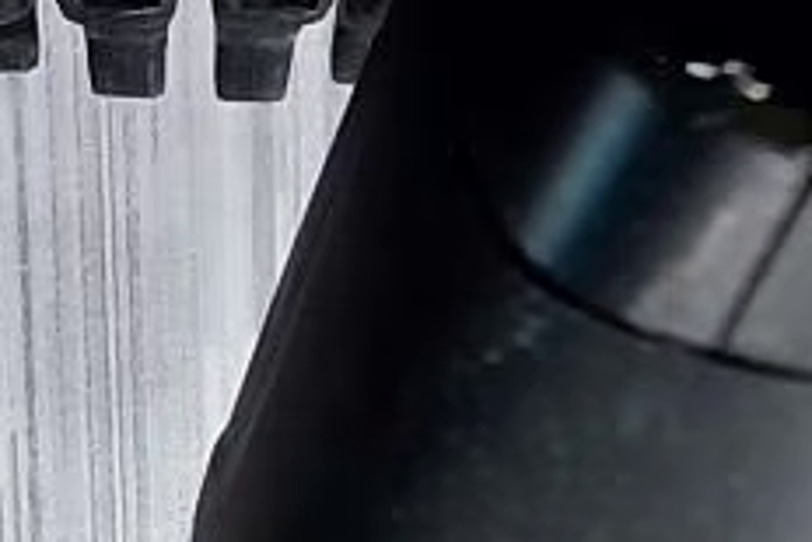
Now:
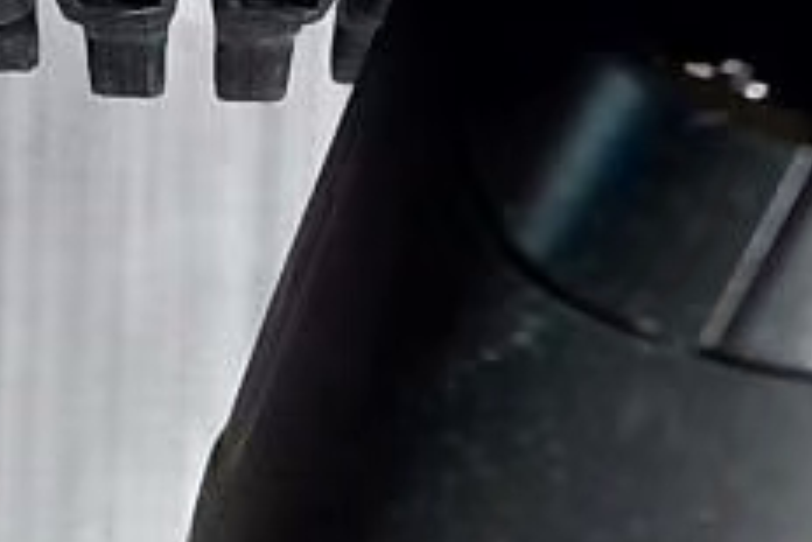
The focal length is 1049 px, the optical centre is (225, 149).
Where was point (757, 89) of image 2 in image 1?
on the gripper
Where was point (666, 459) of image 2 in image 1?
on the gripper
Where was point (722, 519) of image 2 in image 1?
on the gripper
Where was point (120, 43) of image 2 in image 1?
on the gripper
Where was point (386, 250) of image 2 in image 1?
on the gripper
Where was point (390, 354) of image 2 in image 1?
on the gripper
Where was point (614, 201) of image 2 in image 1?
on the gripper
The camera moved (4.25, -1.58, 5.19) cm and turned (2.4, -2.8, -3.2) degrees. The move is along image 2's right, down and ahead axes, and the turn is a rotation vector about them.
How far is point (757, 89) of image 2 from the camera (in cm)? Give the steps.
Same point in image 1: it moves with the camera, so can't triangulate
Estimated depth ~ 5.9 cm
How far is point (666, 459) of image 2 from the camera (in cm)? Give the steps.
Same point in image 1: it moves with the camera, so can't triangulate
Estimated depth ~ 6.0 cm
